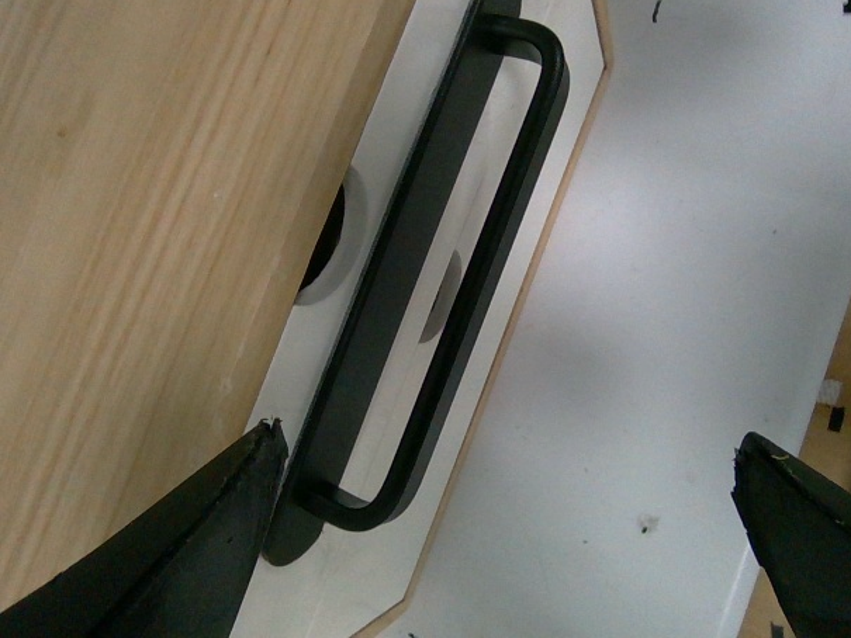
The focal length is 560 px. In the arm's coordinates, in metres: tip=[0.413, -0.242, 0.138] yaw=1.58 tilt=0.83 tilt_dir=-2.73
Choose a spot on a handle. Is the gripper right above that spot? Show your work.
Handle: at (529, 145)
Where the gripper would land: (624, 433)
Error right in the image ~ -0.008 m
Error up in the image ~ 0.089 m
Image right, in the arm's axes = (cos(yaw), sin(yaw)) = (cos(1.58), sin(1.58)) = (-0.009, 1.000)
Image up, in the arm's axes = (-sin(yaw), cos(yaw)) = (-1.000, -0.009)
Move = error right * image right + error up * image up = -0.008 * (-0.009, 1.000) + 0.089 * (-1.000, -0.009) = (-0.089, -0.009) m
New position = tip + move = (0.413, -0.242) + (-0.089, -0.009) = (0.324, -0.251) m
Distance to move = sqrt((-0.089)**2 + (-0.009)**2) = 0.089 m
Lined up (within 0.02 m)? 0.089 >= 0.02, so no
